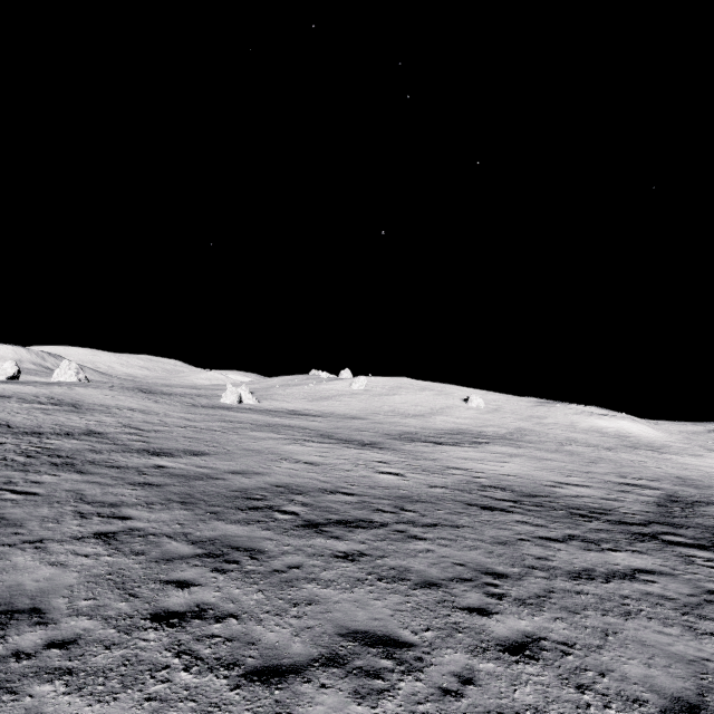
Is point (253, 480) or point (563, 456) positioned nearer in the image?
point (253, 480)

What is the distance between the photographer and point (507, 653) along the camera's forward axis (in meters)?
5.86

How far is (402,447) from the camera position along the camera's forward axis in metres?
29.4

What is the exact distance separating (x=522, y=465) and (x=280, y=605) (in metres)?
25.0

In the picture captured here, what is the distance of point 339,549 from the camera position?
9.19m

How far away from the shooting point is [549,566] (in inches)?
375

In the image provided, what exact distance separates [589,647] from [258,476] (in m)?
12.8

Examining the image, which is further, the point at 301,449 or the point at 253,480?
the point at 301,449

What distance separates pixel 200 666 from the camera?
16.1ft

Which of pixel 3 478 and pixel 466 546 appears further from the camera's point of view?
pixel 3 478

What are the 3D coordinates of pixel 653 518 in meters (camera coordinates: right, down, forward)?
(13.20, 7.19, 15.91)

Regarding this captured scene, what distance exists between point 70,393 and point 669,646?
176ft

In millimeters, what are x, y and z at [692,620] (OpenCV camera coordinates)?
(7028, 5531, 7484)

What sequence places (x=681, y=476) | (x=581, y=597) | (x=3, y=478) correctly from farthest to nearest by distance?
1. (x=681, y=476)
2. (x=3, y=478)
3. (x=581, y=597)

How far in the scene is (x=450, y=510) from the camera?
45.2ft

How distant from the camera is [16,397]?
111 feet

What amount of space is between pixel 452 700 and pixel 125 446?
20.1 m

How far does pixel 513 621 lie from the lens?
6766mm

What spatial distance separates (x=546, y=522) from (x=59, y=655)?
14.3 metres

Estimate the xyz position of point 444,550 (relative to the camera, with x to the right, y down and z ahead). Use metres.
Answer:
(2.41, 5.33, 9.83)

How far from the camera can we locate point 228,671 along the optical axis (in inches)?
192

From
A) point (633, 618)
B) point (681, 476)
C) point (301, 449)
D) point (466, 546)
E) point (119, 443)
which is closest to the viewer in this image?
point (633, 618)

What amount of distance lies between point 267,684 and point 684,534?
1673cm
